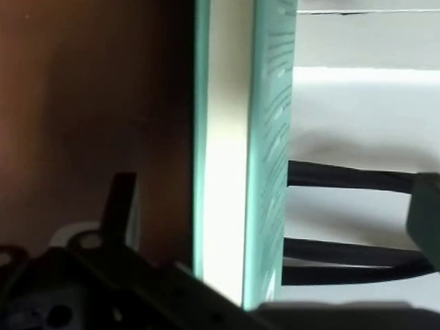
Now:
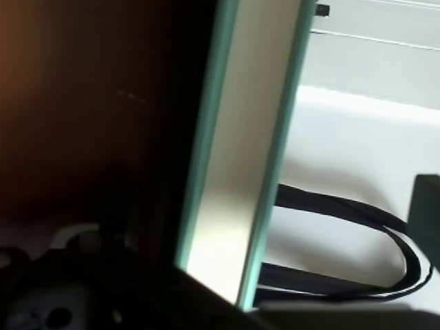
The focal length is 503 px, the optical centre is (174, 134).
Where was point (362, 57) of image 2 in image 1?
[408, 30]
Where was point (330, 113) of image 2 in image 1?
[380, 90]
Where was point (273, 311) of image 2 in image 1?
on the gripper
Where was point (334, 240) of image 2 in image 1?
[396, 214]
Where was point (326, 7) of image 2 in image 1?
out of view
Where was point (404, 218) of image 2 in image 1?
out of view
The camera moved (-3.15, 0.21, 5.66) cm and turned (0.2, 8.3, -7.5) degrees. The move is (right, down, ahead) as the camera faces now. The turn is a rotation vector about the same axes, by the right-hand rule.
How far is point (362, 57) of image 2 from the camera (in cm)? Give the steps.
Same point in image 1: (408, 30)
Lens distortion: small
Without the rotation = (408, 30) rotated by (-0.2, -8.3, 7.5) degrees = (335, 63)
Shift in x = 335 - 362 = -27 px
Pixels from centre = 335 - 174 = 161 px
Depth = (focal length · move right - pixels from centre · move ahead) / shift = (503 · (-3.15) - 161 · 5.66) / (-27) = (-1584.45 - 911.26) / (-27) = -2495.71 / (-27) = 92.4 cm
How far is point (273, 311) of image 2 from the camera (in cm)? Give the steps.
Same point in image 1: it moves with the camera, so can't triangulate
Estimated depth ≈ 9.5 cm
